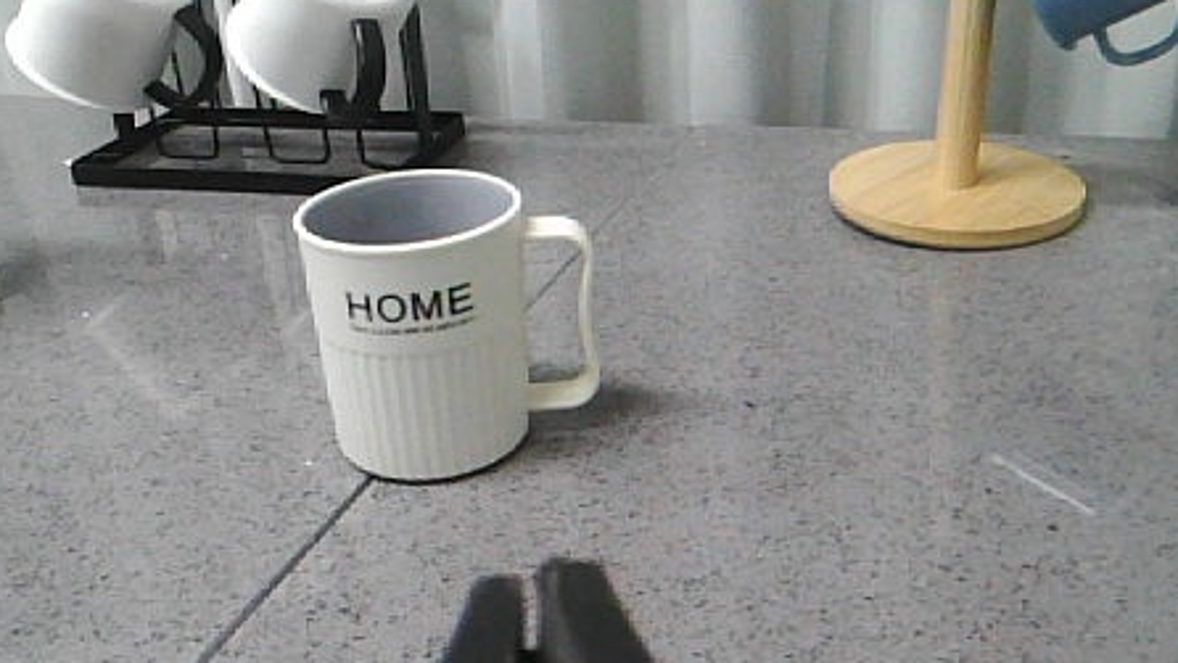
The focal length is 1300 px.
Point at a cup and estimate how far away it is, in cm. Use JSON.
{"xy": [410, 252], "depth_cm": 43.7}
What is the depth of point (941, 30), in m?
0.786
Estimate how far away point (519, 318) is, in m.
0.477
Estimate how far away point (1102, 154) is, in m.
0.735
